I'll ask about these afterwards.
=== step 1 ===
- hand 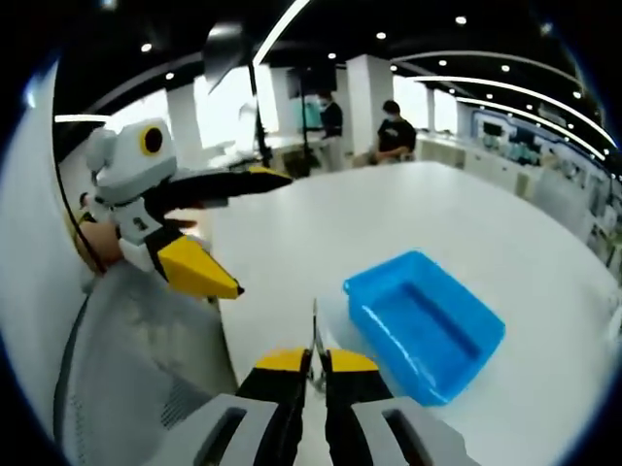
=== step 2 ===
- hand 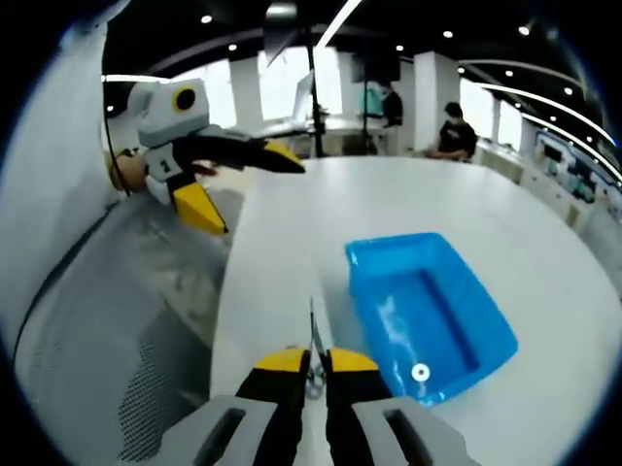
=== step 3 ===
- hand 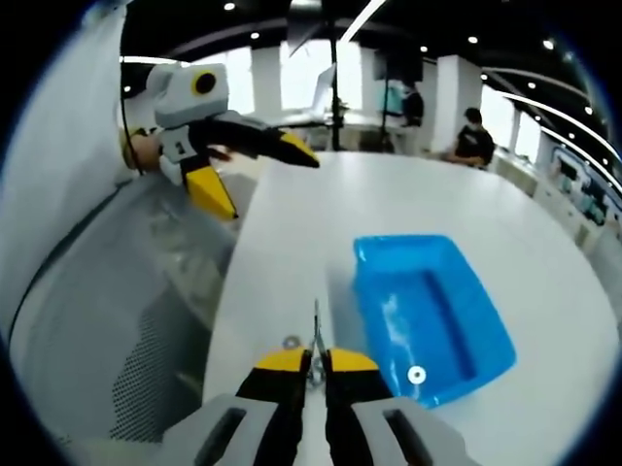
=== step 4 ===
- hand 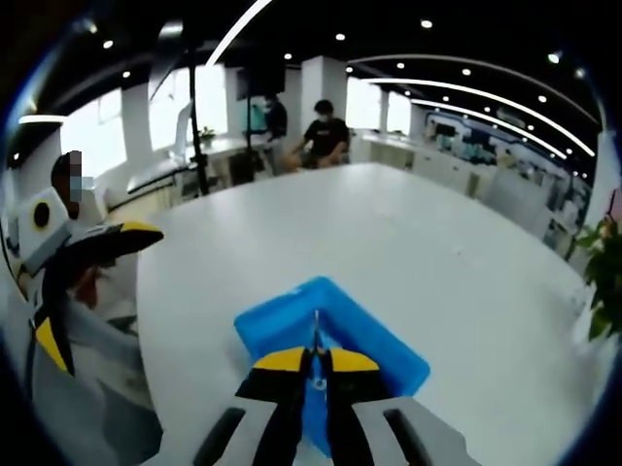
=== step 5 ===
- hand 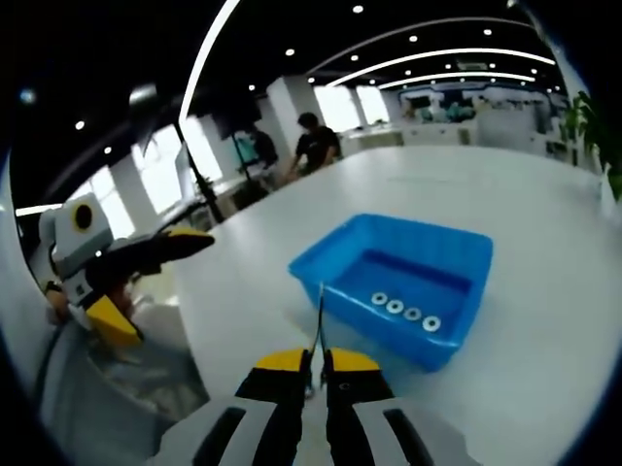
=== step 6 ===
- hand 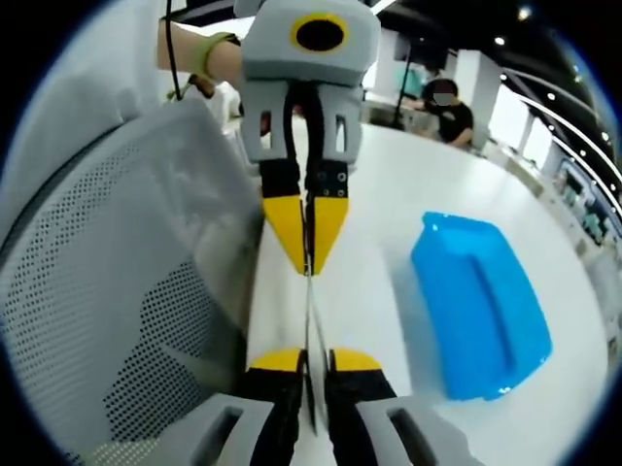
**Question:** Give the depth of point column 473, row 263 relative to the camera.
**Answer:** 19.8cm

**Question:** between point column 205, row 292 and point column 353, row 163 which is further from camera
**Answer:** point column 205, row 292

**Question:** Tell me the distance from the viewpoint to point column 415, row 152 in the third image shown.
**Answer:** 190.6cm

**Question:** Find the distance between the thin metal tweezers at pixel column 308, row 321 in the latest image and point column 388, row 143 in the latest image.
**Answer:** 50.4cm

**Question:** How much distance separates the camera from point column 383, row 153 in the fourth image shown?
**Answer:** 278.2cm

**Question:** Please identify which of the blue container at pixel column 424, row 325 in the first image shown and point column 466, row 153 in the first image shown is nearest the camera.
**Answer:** the blue container at pixel column 424, row 325 in the first image shown

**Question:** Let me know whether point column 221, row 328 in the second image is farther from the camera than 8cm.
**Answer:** yes

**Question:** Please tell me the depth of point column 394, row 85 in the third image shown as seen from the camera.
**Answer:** 132.0cm

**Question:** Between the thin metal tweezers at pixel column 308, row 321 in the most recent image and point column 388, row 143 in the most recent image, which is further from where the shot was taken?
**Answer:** point column 388, row 143 in the most recent image

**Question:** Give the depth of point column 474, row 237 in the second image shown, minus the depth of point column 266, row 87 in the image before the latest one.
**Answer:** -286.3cm

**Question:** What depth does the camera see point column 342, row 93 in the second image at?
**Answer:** 307.7cm

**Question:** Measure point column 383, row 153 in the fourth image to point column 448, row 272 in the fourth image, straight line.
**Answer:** 297.4cm

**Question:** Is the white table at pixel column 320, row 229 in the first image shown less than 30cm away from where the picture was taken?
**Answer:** no

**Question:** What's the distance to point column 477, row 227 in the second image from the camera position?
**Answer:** 31.5cm

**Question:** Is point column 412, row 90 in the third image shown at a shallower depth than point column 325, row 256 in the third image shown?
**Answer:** no

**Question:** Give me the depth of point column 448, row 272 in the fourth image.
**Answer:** 33.3cm

